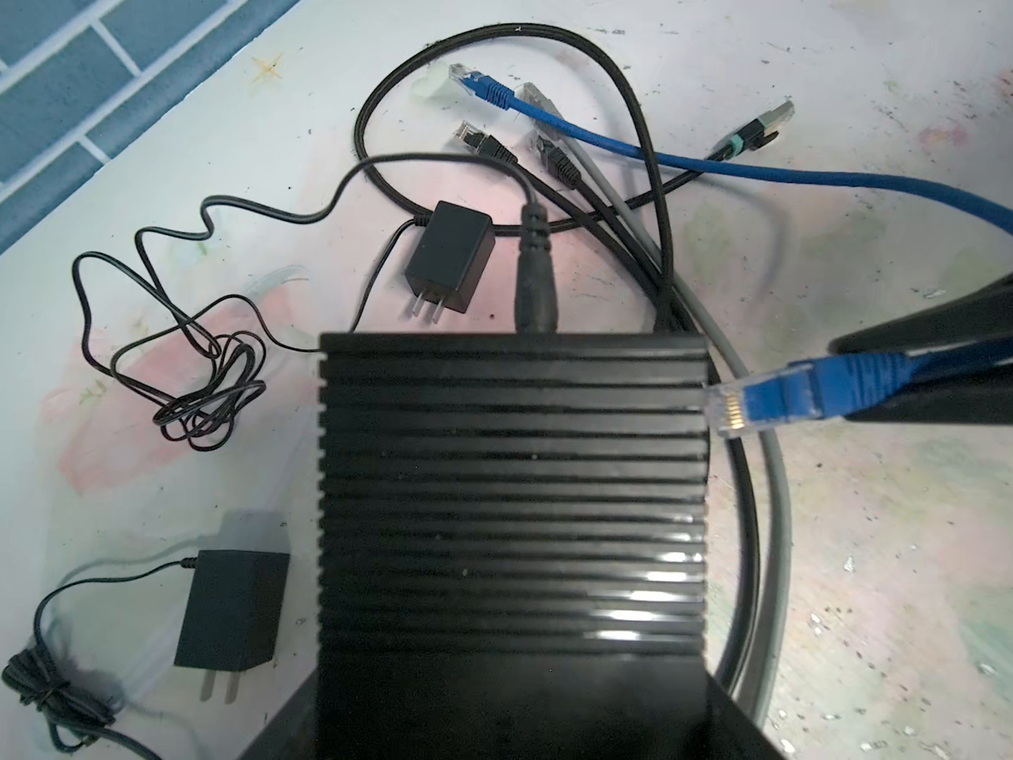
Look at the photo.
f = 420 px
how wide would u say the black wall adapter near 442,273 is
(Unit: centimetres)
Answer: 4.0cm
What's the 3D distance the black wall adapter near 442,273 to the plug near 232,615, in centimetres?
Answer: 19.0cm
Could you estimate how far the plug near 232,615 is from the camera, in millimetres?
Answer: 199mm
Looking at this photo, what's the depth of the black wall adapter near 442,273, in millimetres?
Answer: 238mm
